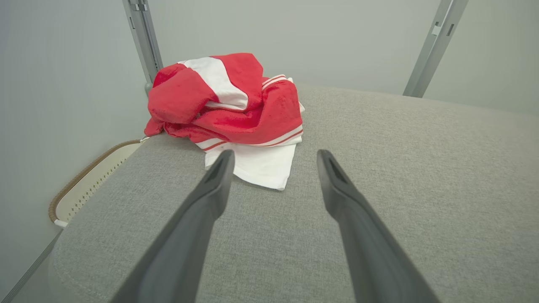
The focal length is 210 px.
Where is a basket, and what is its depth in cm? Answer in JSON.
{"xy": [70, 200], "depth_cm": 47.7}
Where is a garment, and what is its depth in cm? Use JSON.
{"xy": [220, 105], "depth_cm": 26.3}
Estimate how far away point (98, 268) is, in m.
0.186
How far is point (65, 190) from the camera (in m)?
0.471
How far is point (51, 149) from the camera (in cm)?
44.0
